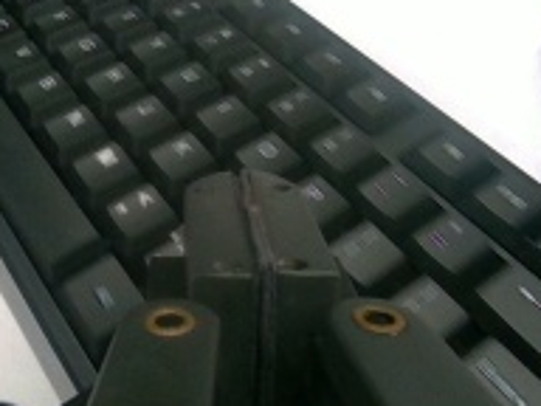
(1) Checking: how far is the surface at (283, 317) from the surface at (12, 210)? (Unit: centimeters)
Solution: 10.4 cm
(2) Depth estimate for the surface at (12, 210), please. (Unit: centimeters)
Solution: 15.5 cm
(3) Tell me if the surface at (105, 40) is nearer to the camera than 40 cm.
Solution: yes
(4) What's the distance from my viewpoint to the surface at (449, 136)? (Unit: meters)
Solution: 0.178 m
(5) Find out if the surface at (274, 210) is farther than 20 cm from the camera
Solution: no
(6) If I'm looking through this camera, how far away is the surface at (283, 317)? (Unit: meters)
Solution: 0.077 m
